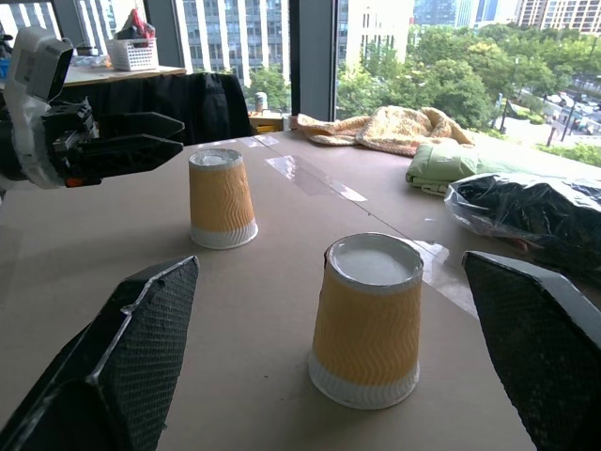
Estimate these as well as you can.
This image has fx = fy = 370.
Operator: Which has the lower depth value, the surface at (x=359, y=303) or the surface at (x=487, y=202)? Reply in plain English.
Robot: Should be the surface at (x=359, y=303).
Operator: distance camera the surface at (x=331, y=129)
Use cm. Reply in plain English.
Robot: Maybe 70.8 centimetres.
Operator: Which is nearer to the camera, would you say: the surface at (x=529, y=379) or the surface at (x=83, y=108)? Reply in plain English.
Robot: The surface at (x=529, y=379), by the look of it.
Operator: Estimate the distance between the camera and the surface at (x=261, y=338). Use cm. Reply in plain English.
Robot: 26.2 centimetres.
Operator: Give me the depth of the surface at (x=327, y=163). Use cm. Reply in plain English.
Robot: That's 59.4 centimetres.
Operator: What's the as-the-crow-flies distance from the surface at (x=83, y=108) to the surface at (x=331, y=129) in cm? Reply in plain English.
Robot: Around 48.3 centimetres.
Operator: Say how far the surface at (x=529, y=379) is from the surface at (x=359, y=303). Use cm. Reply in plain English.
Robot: 12.7 centimetres
